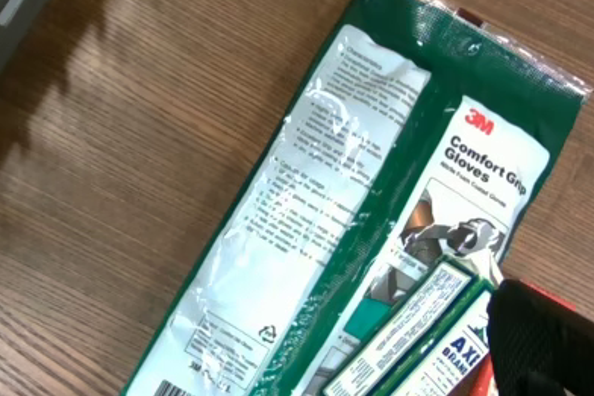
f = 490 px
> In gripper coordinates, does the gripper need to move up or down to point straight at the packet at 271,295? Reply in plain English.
Shift down.
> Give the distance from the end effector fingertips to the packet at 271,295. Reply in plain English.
My estimate: 14.2 cm.
